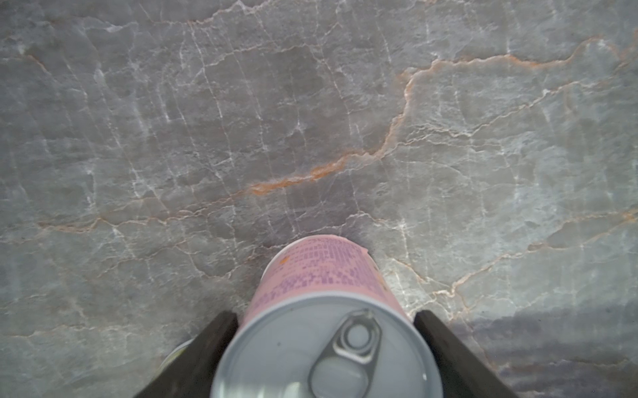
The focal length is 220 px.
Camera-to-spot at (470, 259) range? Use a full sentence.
The spot at (470, 259) has a depth from the camera of 5.4 inches.
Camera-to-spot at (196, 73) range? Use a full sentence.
The spot at (196, 73) has a depth from the camera of 4.5 inches.
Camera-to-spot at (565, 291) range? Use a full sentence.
The spot at (565, 291) has a depth from the camera of 5.7 inches.
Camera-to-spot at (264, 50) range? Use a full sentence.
The spot at (264, 50) has a depth from the camera of 4.5 inches.
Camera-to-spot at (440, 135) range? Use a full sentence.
The spot at (440, 135) has a depth from the camera of 5.0 inches.
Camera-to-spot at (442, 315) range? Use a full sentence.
The spot at (442, 315) has a depth from the camera of 5.6 inches.
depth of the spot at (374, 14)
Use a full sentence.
The spot at (374, 14) sits 4.6 inches from the camera.
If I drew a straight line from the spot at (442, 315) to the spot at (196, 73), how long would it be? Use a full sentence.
The spot at (442, 315) and the spot at (196, 73) sit about 7.6 inches from each other.
